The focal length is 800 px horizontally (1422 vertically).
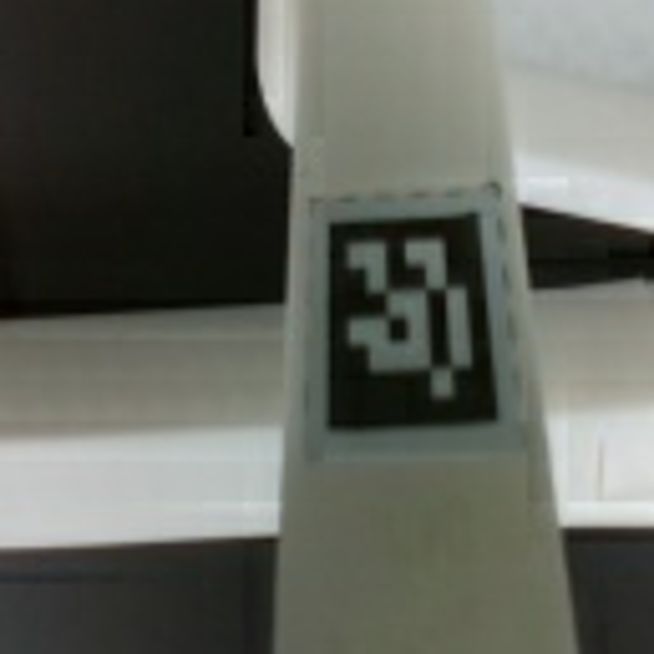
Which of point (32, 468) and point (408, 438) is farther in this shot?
point (32, 468)

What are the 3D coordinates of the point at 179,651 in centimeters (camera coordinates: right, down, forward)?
(-4.8, 6.0, 26.6)

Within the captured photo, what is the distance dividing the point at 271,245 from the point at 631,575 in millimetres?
123

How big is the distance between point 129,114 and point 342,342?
0.403ft

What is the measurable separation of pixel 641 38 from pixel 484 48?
97 millimetres

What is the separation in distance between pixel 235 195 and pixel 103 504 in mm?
55

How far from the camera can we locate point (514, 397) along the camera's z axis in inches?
3.47

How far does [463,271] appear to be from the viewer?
0.099 m

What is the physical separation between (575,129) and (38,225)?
0.139m

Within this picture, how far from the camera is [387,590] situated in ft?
0.245

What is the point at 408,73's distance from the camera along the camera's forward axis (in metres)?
0.100

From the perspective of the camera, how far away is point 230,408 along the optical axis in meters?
0.200

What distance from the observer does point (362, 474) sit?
8.3cm

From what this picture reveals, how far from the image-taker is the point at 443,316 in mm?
97

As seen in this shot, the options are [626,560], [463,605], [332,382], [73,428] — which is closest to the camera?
[463,605]

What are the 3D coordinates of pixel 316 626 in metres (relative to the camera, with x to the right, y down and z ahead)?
(-0.001, 0.015, 0.071)

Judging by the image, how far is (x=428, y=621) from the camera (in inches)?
2.85

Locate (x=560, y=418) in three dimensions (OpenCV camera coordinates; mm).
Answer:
(55, 12, 188)

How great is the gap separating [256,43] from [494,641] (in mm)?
139

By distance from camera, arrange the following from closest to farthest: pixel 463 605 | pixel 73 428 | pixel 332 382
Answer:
pixel 463 605, pixel 332 382, pixel 73 428

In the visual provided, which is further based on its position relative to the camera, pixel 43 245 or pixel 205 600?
pixel 205 600

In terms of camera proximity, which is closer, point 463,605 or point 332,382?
point 463,605

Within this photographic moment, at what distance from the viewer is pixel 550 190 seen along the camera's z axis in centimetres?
17.4
